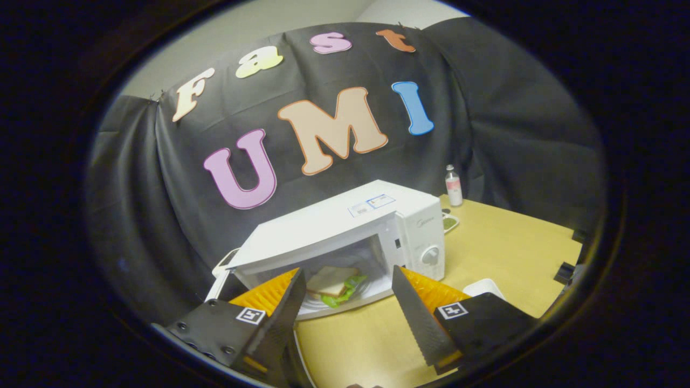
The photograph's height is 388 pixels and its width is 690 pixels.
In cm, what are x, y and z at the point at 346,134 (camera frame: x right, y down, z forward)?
(0.4, -26.0, 59.0)

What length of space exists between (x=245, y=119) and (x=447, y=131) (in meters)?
0.89

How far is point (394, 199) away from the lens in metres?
0.34

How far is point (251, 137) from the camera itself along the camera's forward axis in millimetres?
532

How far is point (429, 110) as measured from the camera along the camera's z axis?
2.089 feet

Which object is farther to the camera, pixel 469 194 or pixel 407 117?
pixel 469 194

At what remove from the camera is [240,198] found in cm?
58.6

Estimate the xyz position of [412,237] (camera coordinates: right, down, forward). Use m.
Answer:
(0.113, 0.077, 0.274)

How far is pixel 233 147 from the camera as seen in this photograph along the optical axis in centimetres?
53.1

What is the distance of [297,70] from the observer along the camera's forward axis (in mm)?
493

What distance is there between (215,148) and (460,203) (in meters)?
1.03

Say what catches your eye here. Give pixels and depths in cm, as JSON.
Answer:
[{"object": "sandwich", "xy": [333, 284], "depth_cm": 35.9}]

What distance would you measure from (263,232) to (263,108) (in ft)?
1.65

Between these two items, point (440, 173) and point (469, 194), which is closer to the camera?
point (440, 173)

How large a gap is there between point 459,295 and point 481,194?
1035 mm

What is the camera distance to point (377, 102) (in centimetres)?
58.1

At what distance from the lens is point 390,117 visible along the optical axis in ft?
2.00

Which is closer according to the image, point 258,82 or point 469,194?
point 258,82
